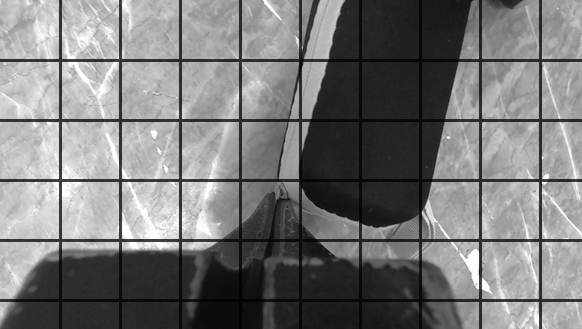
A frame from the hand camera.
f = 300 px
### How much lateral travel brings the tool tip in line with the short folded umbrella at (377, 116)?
right by 4.5cm

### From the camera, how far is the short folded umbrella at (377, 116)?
approx. 13.3cm

